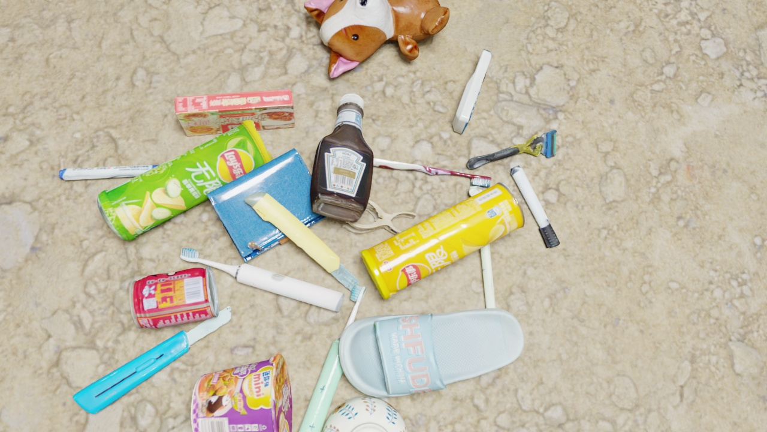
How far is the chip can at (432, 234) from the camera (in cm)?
73.0
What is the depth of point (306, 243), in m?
0.708
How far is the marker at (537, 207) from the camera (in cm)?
80.1
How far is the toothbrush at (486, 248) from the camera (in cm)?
77.3
